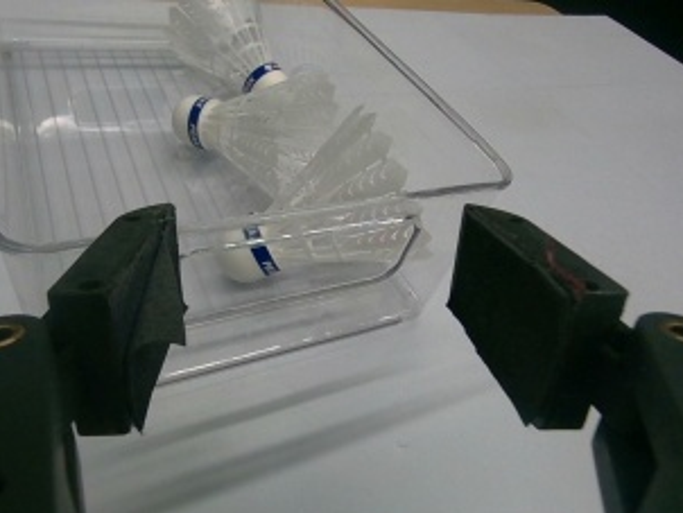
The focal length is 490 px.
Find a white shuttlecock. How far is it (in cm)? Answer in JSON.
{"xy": [215, 37], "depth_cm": 27.8}
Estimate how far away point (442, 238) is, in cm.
17.3
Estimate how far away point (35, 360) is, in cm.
6.7
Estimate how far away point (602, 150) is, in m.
0.375
